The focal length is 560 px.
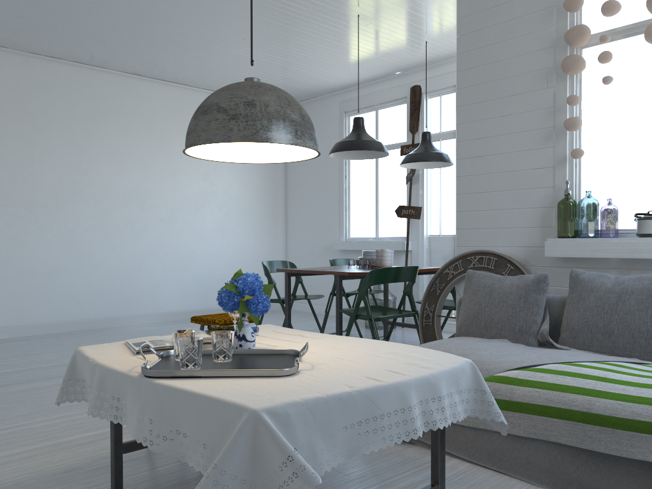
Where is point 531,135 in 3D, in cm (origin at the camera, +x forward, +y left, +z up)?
(431, -157, 91)

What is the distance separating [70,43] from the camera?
22.9 ft

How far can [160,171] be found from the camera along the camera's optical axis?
28.1ft

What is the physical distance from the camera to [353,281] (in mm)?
9019

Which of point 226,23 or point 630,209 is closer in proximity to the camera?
point 630,209

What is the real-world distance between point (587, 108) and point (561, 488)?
268 cm

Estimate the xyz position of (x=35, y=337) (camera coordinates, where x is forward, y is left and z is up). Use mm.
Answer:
(7183, 3698, -1056)

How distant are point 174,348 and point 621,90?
3.45m

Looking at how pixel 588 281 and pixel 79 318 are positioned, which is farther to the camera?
pixel 79 318

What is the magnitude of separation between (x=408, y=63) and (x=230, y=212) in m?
3.74

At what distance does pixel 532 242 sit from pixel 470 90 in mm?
1379

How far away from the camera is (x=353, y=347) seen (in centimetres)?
260

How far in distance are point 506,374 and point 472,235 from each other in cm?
188

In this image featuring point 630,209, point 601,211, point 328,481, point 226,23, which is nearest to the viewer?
point 328,481

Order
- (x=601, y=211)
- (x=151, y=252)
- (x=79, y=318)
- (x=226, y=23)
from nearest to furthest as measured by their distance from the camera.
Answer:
(x=226, y=23) → (x=79, y=318) → (x=151, y=252) → (x=601, y=211)

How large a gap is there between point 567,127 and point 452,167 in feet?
12.3

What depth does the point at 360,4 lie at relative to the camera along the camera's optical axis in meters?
5.85

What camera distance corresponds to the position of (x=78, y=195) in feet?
25.5

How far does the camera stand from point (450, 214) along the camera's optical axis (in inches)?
304

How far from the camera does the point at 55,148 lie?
755 cm

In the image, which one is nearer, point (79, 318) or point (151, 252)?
point (79, 318)

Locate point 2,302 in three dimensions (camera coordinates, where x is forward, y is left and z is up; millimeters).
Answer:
(7151, 4101, -608)

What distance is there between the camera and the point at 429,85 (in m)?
7.85
